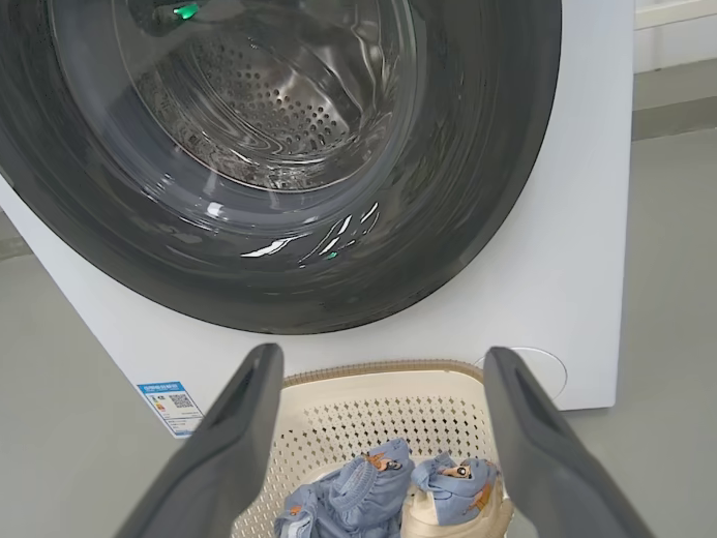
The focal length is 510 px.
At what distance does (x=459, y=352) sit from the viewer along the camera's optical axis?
1.749 ft

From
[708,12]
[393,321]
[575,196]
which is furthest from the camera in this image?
[708,12]

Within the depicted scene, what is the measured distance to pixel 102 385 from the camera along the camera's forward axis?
862mm

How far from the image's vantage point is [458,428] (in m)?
0.550

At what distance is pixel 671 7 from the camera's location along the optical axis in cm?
102.3

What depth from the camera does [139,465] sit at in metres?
0.687

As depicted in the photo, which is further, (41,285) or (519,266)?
(41,285)

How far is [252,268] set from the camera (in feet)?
1.538

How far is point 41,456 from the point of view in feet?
2.482

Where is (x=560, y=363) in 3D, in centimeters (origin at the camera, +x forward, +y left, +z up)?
(52.7, -20.9, -9.9)

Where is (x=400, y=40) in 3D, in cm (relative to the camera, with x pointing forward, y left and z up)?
(38.1, -3.2, 16.9)

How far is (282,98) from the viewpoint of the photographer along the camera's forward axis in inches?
17.70

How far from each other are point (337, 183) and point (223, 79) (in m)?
0.133

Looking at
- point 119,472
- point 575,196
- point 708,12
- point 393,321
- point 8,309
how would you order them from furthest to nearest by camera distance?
point 8,309 → point 708,12 → point 119,472 → point 393,321 → point 575,196

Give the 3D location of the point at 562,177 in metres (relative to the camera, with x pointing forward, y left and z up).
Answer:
(0.411, -0.164, 0.074)

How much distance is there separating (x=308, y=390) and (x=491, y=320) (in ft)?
0.699

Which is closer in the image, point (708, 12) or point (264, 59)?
point (264, 59)

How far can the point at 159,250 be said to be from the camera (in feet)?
1.559

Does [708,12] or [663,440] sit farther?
[708,12]

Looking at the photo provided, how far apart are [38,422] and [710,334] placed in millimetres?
992

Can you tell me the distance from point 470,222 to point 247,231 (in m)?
0.208

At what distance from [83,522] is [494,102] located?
0.677 meters

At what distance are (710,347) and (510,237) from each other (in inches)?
13.88
